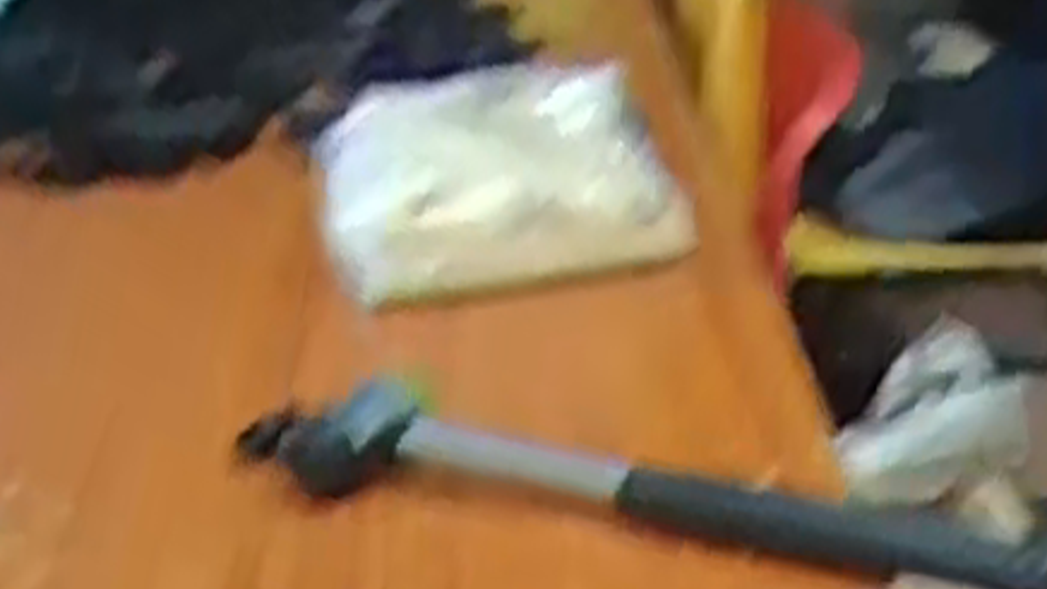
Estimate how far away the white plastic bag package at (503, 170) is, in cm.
70.8
